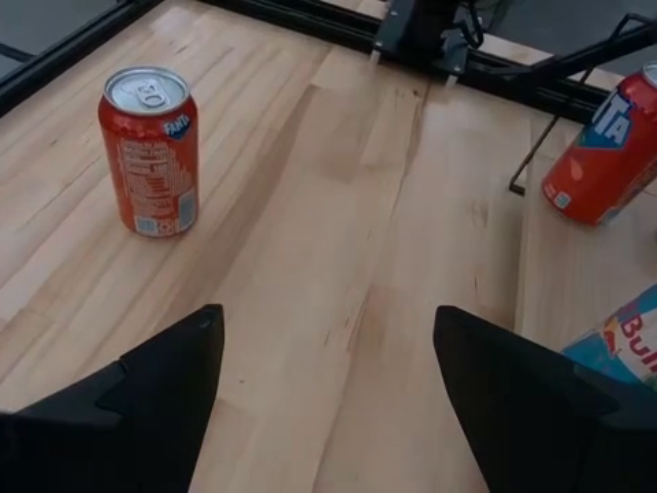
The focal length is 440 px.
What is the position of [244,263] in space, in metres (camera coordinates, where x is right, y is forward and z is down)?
(-0.070, 0.360, 0.014)

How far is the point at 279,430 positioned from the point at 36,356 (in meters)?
0.168

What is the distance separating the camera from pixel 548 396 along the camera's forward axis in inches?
2.72

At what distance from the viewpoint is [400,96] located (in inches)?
22.52

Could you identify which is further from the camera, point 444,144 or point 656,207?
point 444,144

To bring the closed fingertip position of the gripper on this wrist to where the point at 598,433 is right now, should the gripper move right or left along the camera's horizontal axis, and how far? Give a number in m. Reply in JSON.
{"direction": "right", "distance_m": 0.034}

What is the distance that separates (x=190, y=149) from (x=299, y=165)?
0.159 m

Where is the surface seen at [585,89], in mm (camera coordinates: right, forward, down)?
(353, 639, -217)

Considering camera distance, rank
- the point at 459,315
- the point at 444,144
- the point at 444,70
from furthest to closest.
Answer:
the point at 444,70 → the point at 444,144 → the point at 459,315

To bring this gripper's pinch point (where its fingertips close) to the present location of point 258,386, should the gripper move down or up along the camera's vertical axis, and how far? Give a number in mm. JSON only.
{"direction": "down", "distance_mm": 76}

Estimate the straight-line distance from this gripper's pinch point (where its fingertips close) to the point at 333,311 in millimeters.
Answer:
242

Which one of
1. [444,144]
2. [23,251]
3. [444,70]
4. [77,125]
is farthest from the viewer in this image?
[444,70]

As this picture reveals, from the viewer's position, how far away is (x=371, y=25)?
2.097 ft

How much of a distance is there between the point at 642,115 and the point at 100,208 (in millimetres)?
420

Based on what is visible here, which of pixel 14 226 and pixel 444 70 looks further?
pixel 444 70

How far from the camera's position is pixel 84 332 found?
0.965 ft

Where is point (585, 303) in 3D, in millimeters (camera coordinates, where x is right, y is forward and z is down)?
(194, 351, 43)

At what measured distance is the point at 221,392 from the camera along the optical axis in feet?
0.954

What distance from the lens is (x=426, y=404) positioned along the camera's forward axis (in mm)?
319

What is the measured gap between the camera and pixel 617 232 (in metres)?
0.410

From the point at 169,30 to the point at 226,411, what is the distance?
1.651 ft

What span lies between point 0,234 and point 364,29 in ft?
1.745

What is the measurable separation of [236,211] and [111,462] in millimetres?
352

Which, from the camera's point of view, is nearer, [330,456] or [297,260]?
[330,456]

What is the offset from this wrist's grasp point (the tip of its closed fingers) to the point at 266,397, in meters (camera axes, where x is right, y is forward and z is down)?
(-0.044, 0.186, 0.082)

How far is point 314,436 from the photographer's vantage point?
0.288 meters

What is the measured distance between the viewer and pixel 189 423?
0.259 ft
